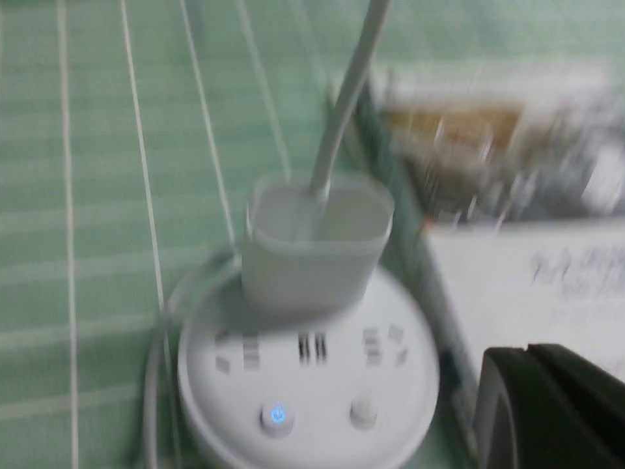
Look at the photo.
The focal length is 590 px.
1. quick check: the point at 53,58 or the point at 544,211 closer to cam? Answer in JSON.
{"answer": "point at 544,211"}
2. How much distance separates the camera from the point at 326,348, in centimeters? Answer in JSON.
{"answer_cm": 31.8}
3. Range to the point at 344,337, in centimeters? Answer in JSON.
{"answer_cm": 32.4}
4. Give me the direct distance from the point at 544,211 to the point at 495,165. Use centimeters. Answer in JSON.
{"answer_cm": 5.0}
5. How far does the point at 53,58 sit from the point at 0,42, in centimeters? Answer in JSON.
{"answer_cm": 4.9}
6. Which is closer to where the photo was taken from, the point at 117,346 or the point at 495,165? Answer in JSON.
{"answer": "point at 117,346"}
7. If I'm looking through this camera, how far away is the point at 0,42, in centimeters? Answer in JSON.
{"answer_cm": 49.8}
